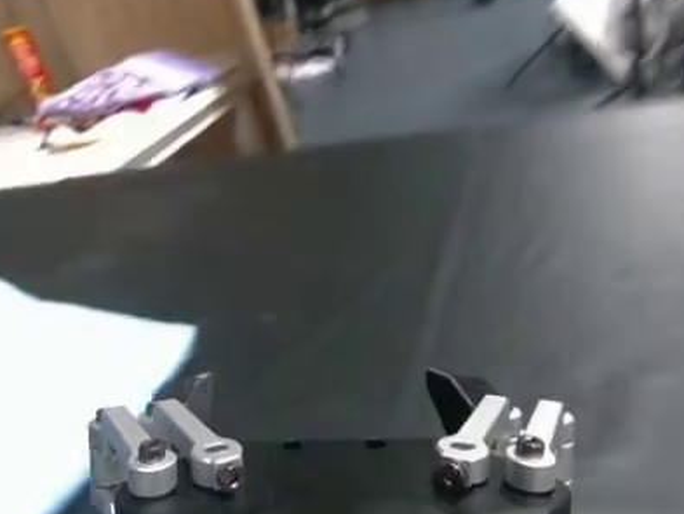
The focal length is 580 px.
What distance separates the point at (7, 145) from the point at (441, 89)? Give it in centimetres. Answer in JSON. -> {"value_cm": 272.3}
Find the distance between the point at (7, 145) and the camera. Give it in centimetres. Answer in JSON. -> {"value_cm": 113.4}
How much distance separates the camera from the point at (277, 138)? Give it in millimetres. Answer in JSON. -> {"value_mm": 1170}
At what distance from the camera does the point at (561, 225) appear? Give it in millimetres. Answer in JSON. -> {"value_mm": 382}
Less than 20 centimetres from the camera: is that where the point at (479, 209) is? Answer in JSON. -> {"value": false}
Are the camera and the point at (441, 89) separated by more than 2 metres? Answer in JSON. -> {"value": true}
